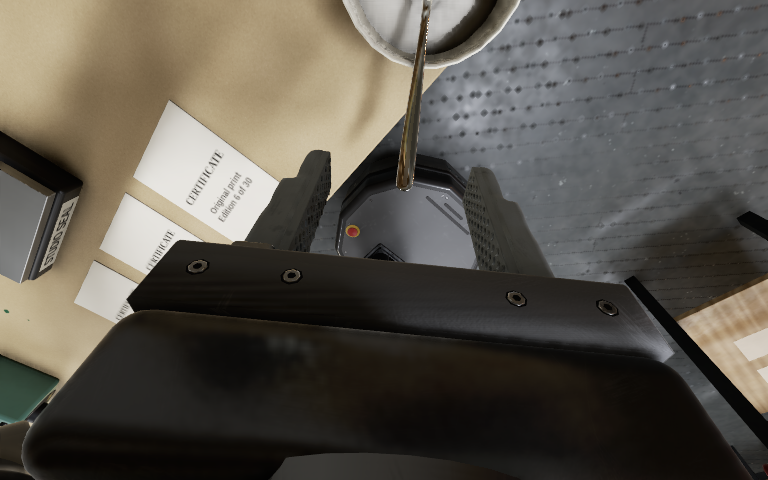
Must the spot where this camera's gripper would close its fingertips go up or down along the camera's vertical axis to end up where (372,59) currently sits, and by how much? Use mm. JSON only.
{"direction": "up", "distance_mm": 123}

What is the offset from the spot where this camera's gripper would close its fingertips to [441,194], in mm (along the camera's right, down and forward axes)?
(168, -108, 834)

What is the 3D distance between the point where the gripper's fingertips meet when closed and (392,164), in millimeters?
959

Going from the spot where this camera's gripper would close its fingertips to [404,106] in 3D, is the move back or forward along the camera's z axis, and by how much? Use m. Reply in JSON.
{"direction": "forward", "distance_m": 0.138}

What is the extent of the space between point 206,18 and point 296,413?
332 millimetres

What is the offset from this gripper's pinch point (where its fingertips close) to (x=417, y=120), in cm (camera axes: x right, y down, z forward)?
(1.6, -5.4, 7.2)

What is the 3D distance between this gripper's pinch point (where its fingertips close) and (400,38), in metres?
0.153

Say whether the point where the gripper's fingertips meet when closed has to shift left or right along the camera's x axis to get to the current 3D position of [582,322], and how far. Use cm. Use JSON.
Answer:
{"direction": "right", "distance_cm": 3.5}

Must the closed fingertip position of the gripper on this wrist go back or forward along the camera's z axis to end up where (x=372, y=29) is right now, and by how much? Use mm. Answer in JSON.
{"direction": "forward", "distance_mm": 83}

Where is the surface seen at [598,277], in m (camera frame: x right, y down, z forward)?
(0.952, 0.166, 1.449)

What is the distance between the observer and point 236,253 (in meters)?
0.076

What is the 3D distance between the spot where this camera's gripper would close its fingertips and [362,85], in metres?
0.170

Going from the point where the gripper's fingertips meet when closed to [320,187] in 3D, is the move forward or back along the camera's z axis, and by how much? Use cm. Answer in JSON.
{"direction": "back", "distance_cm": 2.5}

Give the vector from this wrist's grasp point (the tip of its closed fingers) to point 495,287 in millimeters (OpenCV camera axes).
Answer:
(18, 42, -85)

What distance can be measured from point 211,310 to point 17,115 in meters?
0.441

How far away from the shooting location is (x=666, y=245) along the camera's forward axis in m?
1.341

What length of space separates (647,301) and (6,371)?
73.38 inches

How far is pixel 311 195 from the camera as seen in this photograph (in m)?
0.123

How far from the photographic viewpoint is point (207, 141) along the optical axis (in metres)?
0.325

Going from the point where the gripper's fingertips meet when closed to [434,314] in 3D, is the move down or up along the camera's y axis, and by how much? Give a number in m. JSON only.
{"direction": "down", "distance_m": 0.046}
